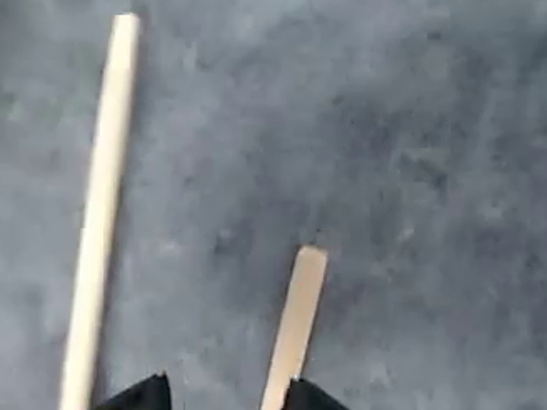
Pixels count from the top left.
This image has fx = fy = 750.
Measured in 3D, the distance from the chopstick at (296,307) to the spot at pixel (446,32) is 5.6 centimeters.
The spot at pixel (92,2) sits 14.5 centimeters from the camera.
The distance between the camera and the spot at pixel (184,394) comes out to 14.4 centimeters.
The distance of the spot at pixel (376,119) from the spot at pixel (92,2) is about 5.8 centimeters.
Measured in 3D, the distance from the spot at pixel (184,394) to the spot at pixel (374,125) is 6.3 centimeters.
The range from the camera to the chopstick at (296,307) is 14.2 centimeters.
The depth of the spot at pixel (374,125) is 14.0 centimeters.
